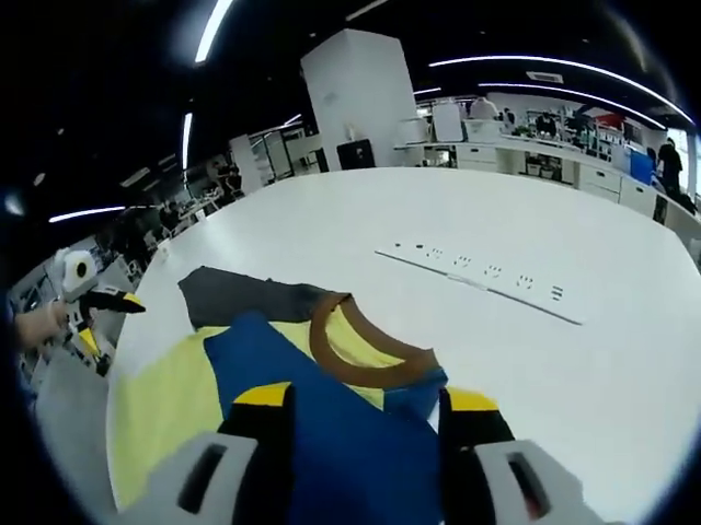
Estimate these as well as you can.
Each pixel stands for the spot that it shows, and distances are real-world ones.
[INFO] the spot at (519, 421) distance from the spot at (498, 287): 14.7 centimetres
[INFO] distance camera to the spot at (498, 287): 22.0 centimetres
[INFO] the spot at (411, 333) depth (from camera): 20.6 centimetres
[INFO] range to the spot at (341, 242): 39.0 centimetres
[INFO] depth order the spot at (519, 421) vs the spot at (328, 117) - farther: the spot at (328, 117)
[INFO] the spot at (439, 339) z distance from camera: 19.2 centimetres
[INFO] the spot at (319, 408) depth estimate: 15.2 centimetres
